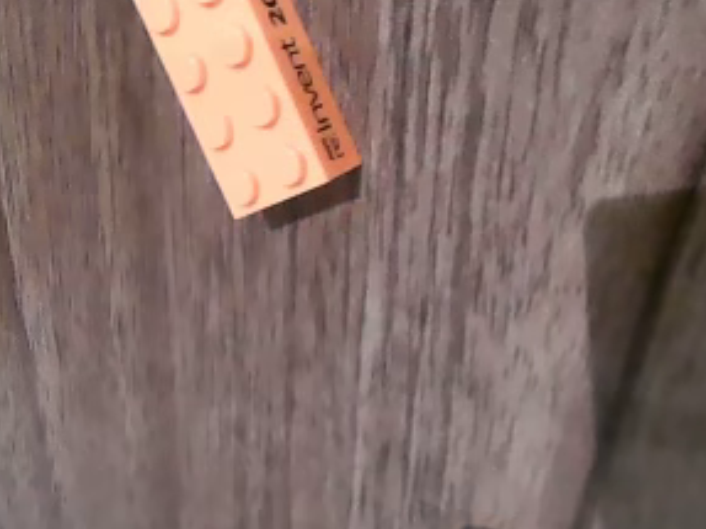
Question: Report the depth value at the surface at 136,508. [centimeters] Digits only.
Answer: 17.4

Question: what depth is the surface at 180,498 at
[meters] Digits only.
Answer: 0.167

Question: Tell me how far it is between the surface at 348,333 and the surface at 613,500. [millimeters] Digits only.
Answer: 44

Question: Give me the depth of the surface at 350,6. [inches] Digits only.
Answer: 4.7

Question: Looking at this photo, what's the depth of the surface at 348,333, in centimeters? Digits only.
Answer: 13.6

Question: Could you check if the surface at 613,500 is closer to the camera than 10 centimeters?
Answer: no

